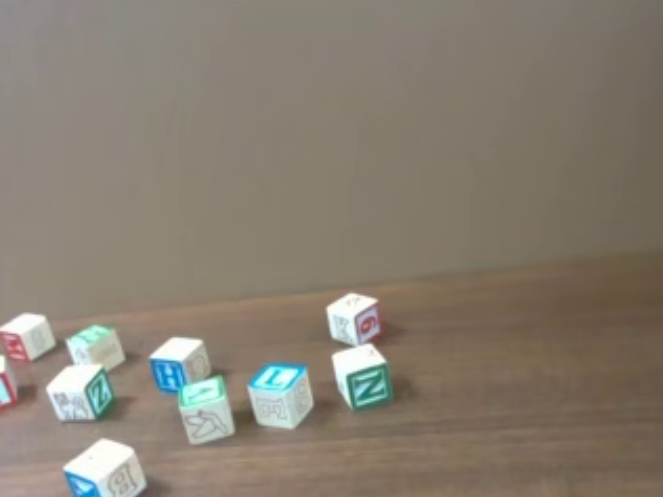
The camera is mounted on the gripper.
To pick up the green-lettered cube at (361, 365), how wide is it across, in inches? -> around 1.4 inches
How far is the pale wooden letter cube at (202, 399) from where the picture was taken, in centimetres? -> around 44.2 centimetres
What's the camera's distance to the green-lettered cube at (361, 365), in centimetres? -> around 45.0 centimetres
